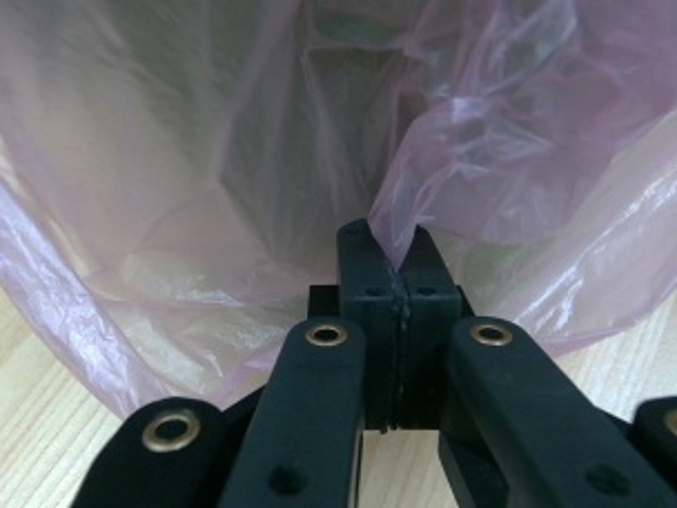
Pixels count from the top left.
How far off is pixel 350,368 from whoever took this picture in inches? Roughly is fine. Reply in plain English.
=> The distance between the lens and pixel 350,368 is 3 in.
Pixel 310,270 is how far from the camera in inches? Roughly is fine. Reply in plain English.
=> The distance between the camera and pixel 310,270 comes out to 6 in.
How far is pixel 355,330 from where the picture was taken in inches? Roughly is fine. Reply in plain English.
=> The camera is separated from pixel 355,330 by 3 in.
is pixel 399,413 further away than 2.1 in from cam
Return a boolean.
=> True
